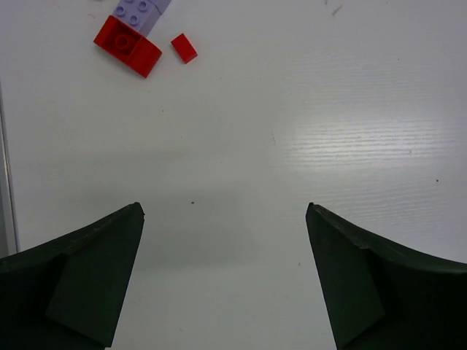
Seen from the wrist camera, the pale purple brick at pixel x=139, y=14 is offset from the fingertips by 8.5 cm to the left.
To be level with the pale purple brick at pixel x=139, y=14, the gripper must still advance 21.3 cm.
